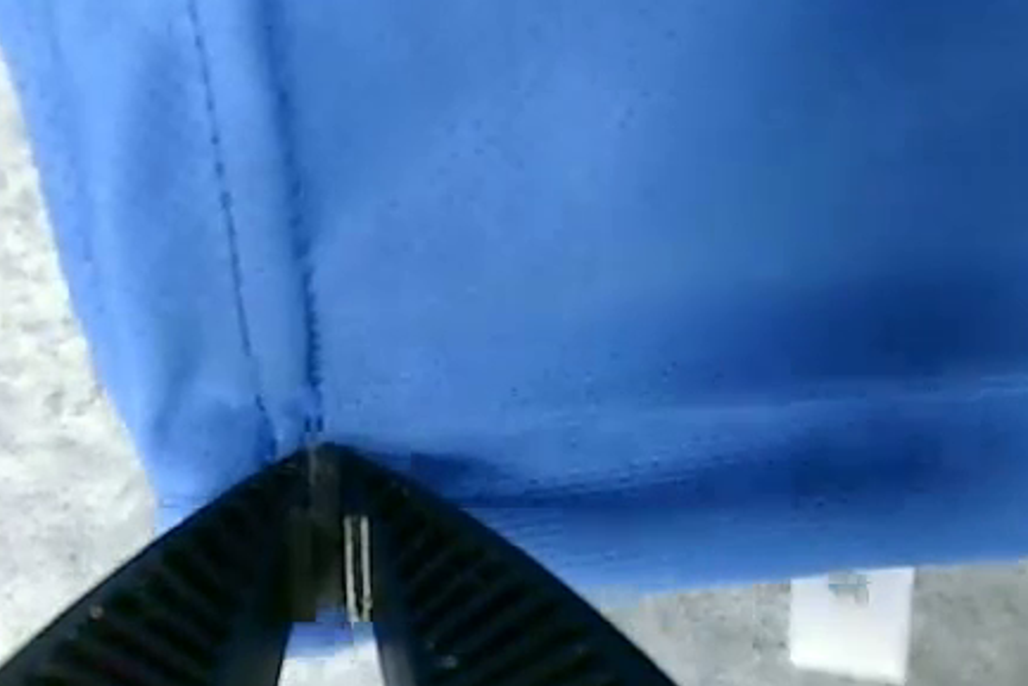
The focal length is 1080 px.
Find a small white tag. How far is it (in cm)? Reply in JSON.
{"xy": [846, 618], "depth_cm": 14.2}
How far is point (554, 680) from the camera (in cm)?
9.1
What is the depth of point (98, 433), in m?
0.125
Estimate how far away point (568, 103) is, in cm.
10.1
